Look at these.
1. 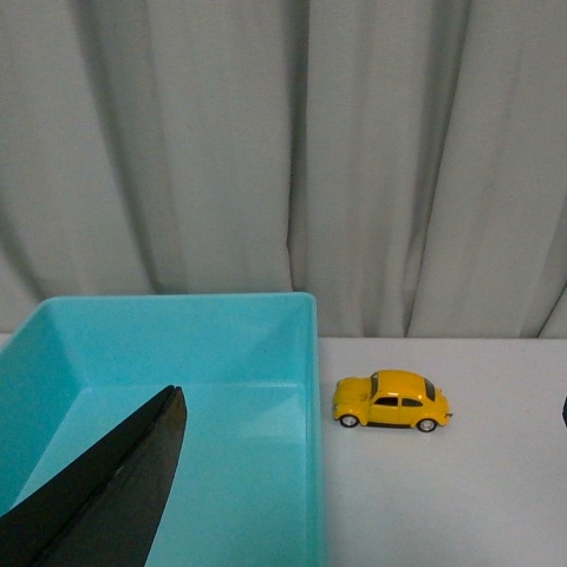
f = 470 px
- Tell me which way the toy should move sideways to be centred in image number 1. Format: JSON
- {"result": "left"}
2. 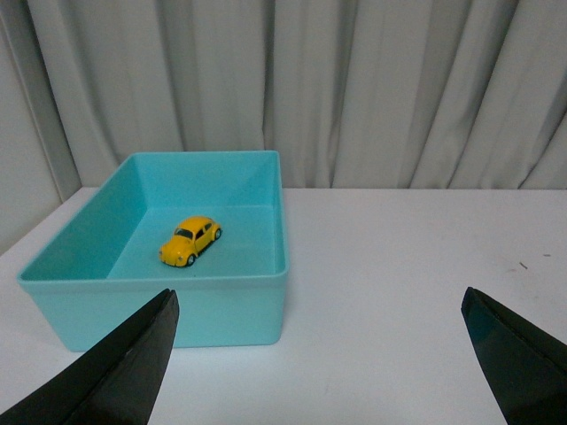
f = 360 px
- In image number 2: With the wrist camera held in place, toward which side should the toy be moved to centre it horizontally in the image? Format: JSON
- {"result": "right"}
